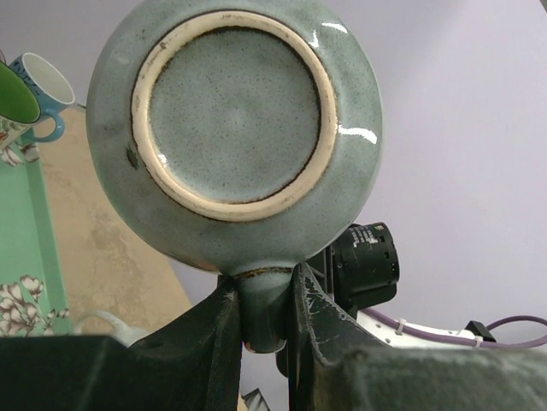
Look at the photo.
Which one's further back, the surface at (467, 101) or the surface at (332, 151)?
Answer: surface at (467, 101)
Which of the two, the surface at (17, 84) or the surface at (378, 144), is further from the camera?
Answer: surface at (17, 84)
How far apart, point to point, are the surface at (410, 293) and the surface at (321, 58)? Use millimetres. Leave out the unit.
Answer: 693
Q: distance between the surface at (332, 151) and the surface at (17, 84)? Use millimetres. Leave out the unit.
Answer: 501
